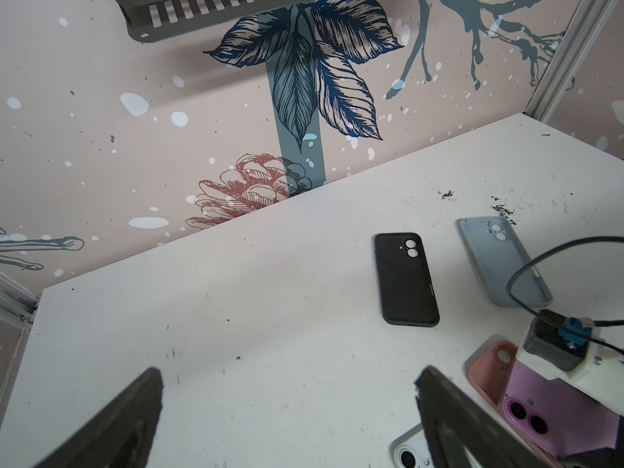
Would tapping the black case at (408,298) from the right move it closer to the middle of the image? yes
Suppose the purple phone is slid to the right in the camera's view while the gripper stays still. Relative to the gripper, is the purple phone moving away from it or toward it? away from it
